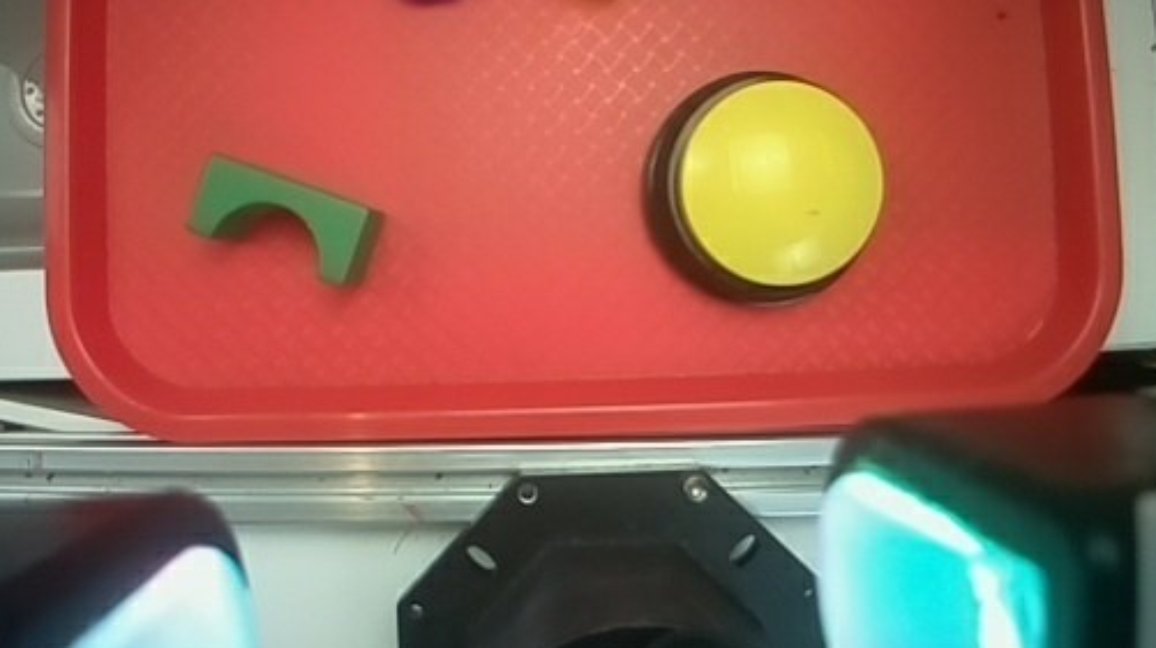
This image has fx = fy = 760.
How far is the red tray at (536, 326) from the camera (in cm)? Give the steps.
Physical size: about 40.5 cm
Edges: (47, 72), (1106, 72)
Size in the image = 1106 - 47 = 1059 px
Depth = focal length * physical size / size in the image = 760 * 40.5 / 1059 = 29.1 cm
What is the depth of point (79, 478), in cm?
28.2
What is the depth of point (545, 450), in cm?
27.9
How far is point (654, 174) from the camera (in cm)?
27.9
